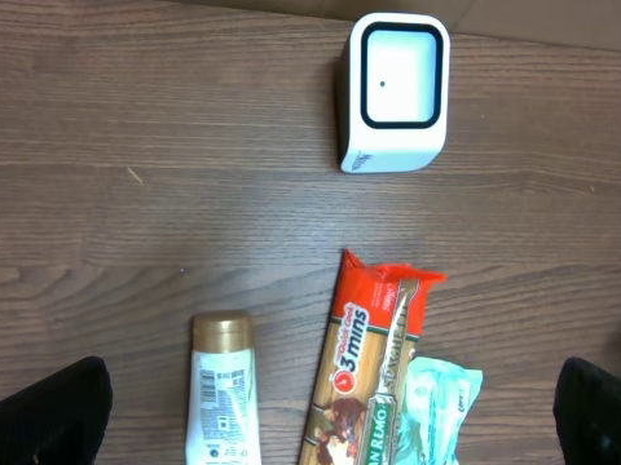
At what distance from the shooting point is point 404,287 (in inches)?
14.18

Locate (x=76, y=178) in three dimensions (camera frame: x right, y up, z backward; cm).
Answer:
(-20.5, 4.7, -37.5)

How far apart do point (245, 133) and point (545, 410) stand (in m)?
0.36

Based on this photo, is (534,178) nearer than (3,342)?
No

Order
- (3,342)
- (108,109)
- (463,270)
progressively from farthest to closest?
(463,270)
(108,109)
(3,342)

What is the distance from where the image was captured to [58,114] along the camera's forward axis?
37.9cm

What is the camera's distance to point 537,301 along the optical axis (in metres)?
0.43

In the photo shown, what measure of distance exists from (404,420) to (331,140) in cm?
26.7

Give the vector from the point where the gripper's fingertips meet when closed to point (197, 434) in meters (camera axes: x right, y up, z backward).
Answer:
(-0.093, -0.128, -0.243)

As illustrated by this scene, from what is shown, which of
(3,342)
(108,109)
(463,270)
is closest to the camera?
(3,342)

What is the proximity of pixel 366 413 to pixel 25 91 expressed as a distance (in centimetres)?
40.7

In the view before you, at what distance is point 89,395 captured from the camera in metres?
0.09

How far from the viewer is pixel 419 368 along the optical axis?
0.37m

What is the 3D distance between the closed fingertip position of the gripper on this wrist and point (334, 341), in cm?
28.1

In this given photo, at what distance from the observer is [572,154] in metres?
0.46

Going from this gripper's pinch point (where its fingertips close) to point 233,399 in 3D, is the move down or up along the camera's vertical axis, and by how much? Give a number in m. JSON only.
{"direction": "down", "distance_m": 0.098}

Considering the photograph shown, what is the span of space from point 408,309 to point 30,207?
33.6cm

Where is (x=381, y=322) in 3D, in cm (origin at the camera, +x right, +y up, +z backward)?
(6.1, -7.7, -35.7)

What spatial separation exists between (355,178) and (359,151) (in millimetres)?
53

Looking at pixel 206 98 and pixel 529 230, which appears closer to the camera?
pixel 206 98

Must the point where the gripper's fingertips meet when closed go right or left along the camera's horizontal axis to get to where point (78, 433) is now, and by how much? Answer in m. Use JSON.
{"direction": "left", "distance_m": 0.049}

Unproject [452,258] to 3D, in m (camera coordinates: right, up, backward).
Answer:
(0.144, -0.027, -0.420)

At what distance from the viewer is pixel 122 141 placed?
0.39 m

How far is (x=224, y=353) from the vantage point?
13.12 inches

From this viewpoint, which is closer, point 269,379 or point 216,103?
point 269,379

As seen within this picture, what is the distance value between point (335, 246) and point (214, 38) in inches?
9.21

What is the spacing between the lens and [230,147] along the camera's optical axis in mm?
399
